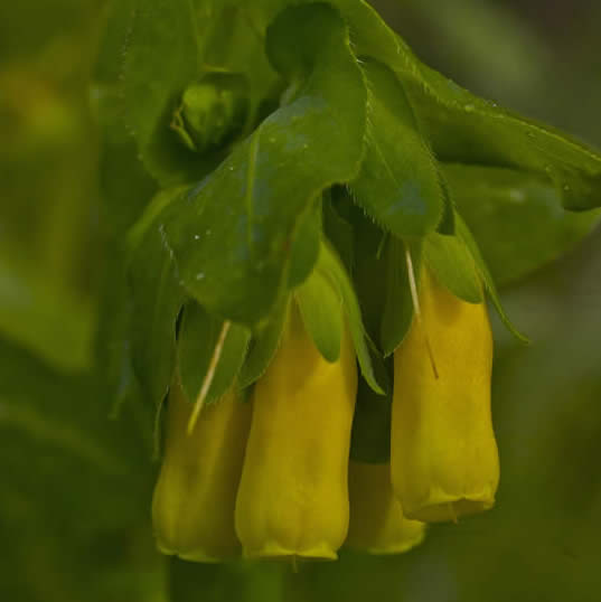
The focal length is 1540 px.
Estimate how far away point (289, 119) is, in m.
0.117
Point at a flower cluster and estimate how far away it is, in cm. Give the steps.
Pixel: (307, 448)
Endpoints: (156, 518), (488, 384)
Size in pixels = √((488 - 156)² + (518 - 384)²) = 358 px
True size ≈ 2.8 cm
Distance from the camera = focal length × true size / size in pixels = 1540 × 2.8 / 358 = 12.0 cm
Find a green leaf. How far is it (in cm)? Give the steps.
Pixel: (274, 172)
Endpoints: (207, 309), (344, 25)
Size in pixels = √((344 - 207)² + (309 - 25)²) = 315 px
True size ≈ 2.3 cm
Distance from the camera = focal length × true size / size in pixels = 1540 × 2.3 / 315 = 11.2 cm
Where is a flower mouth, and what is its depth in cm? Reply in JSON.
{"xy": [450, 509], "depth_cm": 12.0}
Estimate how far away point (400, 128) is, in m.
0.121
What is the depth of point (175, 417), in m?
0.125
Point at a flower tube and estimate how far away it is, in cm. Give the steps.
Pixel: (299, 452)
Endpoints: (285, 555), (294, 304)
Size in pixels = √((294 - 285)² + (555 - 304)²) = 251 px
True size ≈ 1.9 cm
Distance from the camera = focal length × true size / size in pixels = 1540 × 1.9 / 251 = 11.7 cm
